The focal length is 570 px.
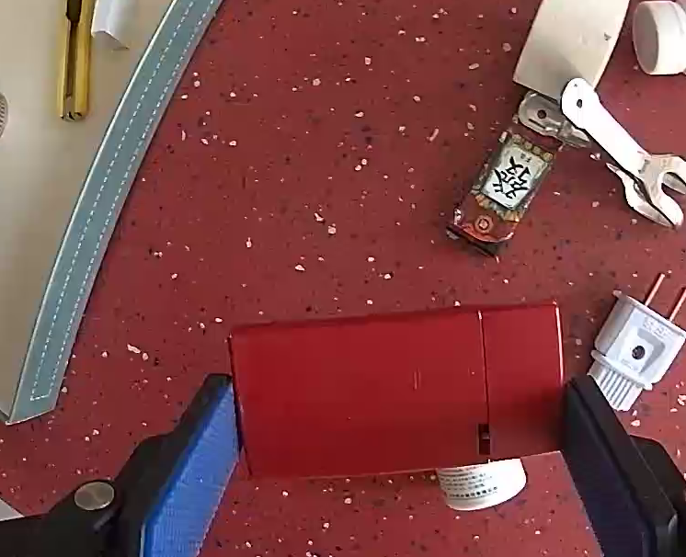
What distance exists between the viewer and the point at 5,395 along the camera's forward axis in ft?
0.806

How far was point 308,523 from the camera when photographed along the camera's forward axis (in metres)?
0.240

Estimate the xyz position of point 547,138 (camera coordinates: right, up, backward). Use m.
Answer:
(0.081, 0.055, -0.210)

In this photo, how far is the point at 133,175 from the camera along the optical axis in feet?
0.822

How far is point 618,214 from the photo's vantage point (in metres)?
0.215

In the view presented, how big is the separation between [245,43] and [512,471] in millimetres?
217

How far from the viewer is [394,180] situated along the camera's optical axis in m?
0.233

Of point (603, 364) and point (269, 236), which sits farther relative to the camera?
point (269, 236)

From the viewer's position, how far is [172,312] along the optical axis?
253mm

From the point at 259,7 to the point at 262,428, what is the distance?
8.22 inches

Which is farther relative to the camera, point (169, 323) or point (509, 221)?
point (169, 323)

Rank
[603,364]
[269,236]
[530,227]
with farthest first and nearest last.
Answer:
[269,236] > [530,227] > [603,364]

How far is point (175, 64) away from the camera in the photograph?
0.238 m

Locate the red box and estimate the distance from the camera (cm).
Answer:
(394, 387), 10.9 cm

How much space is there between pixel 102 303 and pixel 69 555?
213 mm

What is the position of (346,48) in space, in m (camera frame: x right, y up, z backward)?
(0.000, 0.102, -0.237)

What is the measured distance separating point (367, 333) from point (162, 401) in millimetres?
176

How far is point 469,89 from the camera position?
0.226 metres
